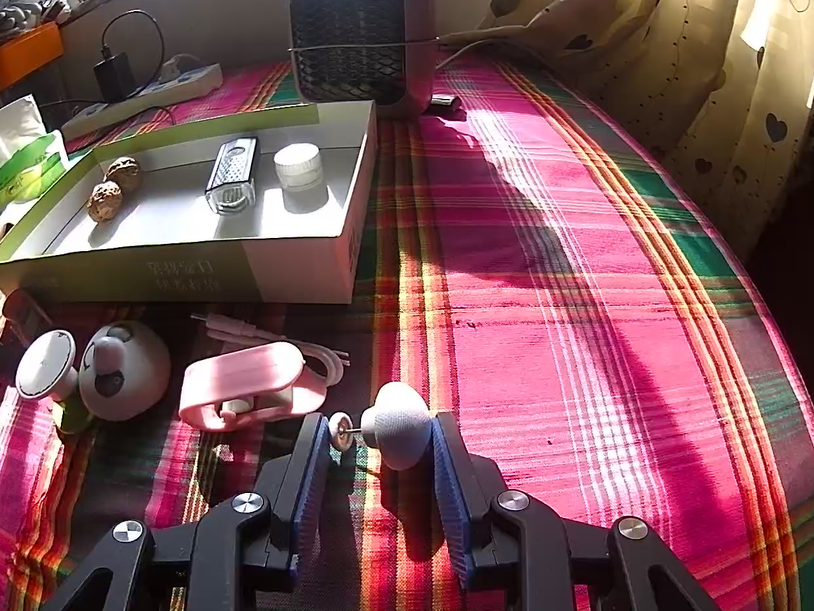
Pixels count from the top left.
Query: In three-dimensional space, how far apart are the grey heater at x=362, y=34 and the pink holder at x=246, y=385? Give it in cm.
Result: 25.1 cm
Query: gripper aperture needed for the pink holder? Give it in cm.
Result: 2.6 cm
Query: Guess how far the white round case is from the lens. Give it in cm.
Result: 13.2 cm
